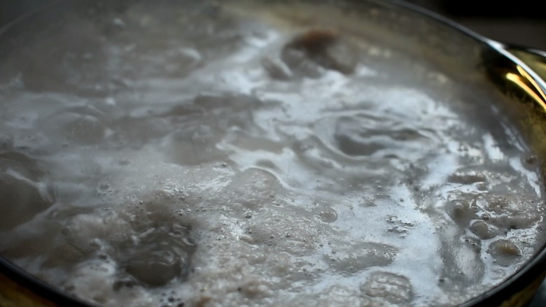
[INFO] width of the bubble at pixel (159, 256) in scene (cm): 2.9
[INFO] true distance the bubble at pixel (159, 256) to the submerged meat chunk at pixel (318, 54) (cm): 17.6
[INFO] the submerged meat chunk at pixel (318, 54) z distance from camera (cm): 50.4
